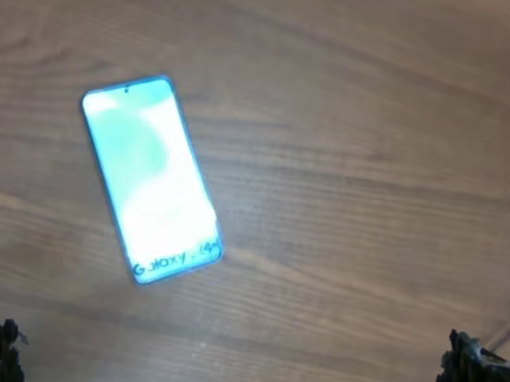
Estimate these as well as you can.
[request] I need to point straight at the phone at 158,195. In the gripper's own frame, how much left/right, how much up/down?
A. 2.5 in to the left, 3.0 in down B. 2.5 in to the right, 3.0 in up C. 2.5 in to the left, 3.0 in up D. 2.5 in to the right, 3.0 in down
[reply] A
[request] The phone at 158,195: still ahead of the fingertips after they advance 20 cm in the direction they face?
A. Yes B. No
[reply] A
